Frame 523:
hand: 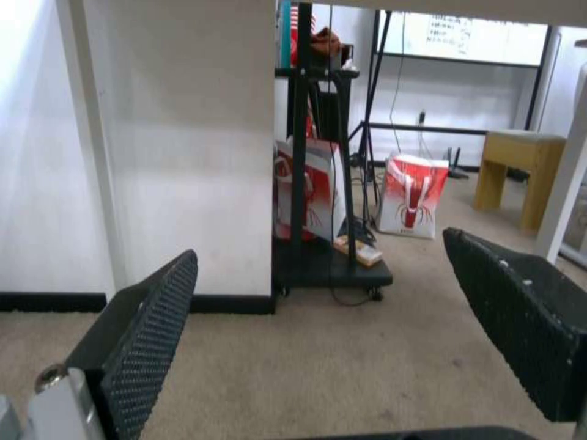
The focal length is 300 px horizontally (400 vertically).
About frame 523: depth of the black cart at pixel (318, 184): 3.4 feet
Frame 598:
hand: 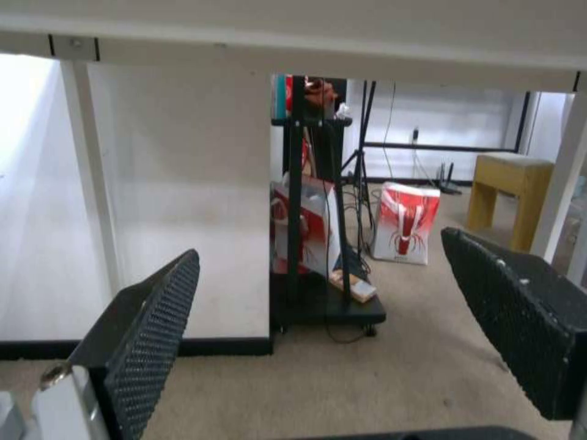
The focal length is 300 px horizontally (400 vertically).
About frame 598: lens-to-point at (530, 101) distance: 9.2 feet
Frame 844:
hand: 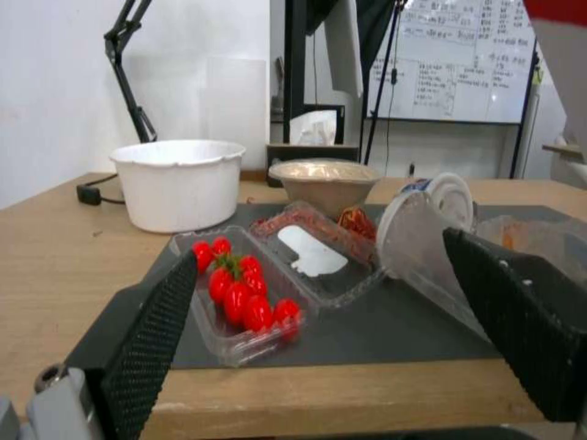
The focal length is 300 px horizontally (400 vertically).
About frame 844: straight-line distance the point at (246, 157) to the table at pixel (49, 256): 1.5 feet
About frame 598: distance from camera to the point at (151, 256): 2.8 feet
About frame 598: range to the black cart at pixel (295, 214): 3.3 feet
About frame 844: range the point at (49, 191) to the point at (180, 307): 2.4 feet
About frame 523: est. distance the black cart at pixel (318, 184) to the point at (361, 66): 6.2 feet
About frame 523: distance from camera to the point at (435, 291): 3.7 feet
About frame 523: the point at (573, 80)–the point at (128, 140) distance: 11.8 feet
